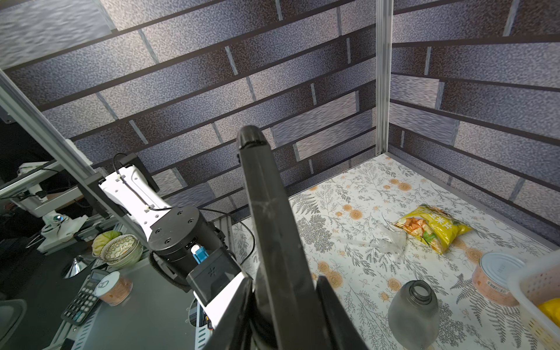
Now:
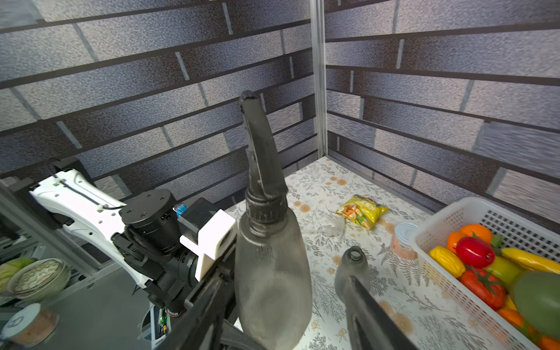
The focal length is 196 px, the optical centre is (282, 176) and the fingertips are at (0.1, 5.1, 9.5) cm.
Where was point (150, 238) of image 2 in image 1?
[175, 264]
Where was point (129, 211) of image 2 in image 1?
[157, 231]
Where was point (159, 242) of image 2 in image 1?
[184, 267]
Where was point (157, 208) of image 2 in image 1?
[183, 235]
